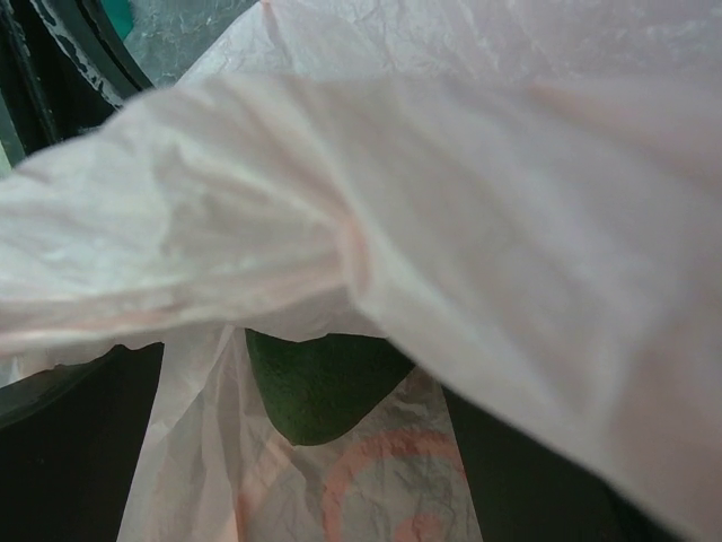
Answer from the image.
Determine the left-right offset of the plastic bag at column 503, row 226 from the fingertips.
0.065 m to the right
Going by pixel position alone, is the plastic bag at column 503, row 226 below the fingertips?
no
